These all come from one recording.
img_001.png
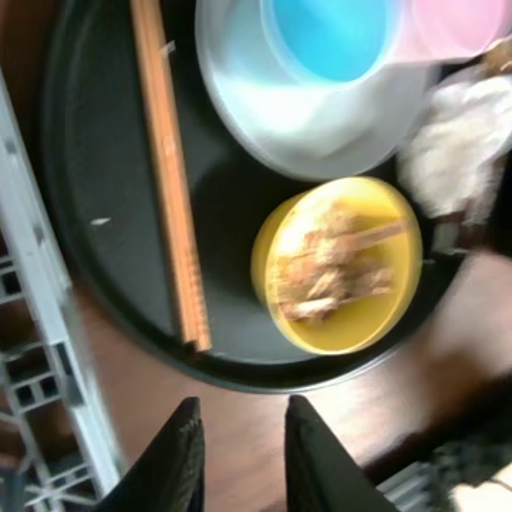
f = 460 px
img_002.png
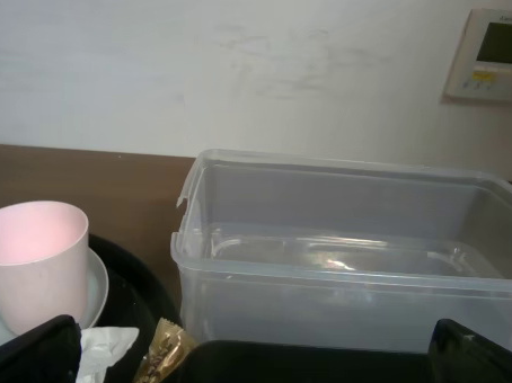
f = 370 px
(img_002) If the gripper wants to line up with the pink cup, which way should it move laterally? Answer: left
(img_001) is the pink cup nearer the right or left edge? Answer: right
